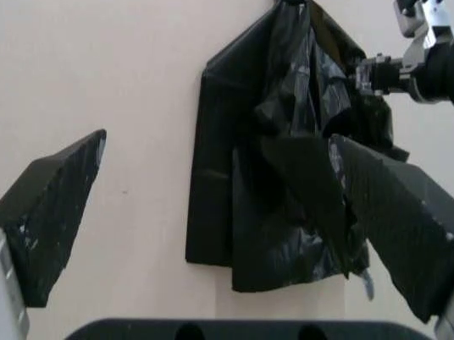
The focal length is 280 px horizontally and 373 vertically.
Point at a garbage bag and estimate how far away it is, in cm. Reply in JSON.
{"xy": [276, 90], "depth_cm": 44.4}
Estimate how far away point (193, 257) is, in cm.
46.6
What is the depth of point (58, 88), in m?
0.402
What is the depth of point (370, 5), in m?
0.553
